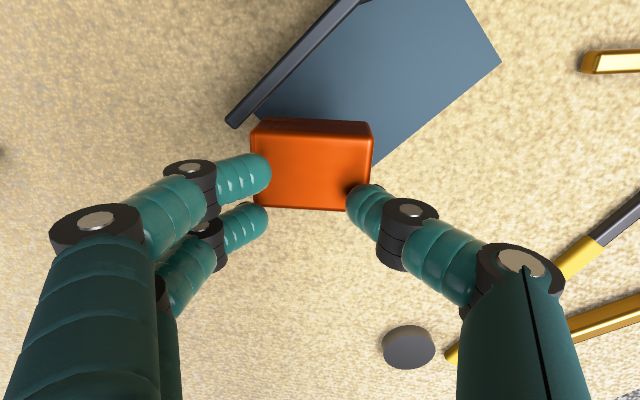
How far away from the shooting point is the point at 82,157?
199mm

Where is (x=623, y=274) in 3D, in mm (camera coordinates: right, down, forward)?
(234, 57, 244)

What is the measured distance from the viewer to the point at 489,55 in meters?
0.174

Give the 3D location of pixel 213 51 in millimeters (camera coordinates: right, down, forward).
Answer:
(-58, -81, 172)

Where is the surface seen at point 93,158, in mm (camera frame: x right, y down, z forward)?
(-142, -26, 199)

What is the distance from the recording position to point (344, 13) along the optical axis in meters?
0.134

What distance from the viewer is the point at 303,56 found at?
142 mm

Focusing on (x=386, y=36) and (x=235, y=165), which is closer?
(x=235, y=165)

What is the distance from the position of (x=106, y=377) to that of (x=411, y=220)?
8.2cm

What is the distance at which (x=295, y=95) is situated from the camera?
7.20 inches

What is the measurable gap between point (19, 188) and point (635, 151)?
39.7 centimetres

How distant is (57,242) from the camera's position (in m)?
0.065

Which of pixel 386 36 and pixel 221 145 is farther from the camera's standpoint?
pixel 221 145

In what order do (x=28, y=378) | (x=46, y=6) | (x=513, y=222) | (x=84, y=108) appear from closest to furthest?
1. (x=28, y=378)
2. (x=46, y=6)
3. (x=84, y=108)
4. (x=513, y=222)

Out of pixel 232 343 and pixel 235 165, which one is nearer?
pixel 235 165

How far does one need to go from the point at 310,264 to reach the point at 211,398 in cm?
19.2

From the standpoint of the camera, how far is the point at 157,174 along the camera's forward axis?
0.671 feet

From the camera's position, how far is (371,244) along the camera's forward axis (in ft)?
0.754

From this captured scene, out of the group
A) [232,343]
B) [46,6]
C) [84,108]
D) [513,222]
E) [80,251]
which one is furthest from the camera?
[232,343]

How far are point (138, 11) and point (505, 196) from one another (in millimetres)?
243

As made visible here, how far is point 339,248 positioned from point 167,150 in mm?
132

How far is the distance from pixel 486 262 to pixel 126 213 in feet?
0.293

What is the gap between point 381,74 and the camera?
0.584 ft
